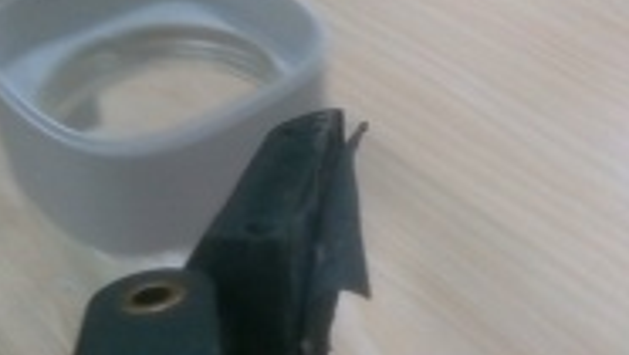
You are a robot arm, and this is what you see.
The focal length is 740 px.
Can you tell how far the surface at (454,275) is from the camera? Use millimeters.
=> 260 mm.
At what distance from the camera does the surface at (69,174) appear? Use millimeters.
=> 168 mm.
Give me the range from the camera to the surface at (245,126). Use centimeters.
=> 16.8 cm.
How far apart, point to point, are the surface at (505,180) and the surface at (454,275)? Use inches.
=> 2.1 in.
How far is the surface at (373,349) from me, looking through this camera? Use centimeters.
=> 24.0 cm.
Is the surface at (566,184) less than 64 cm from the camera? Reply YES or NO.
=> YES.
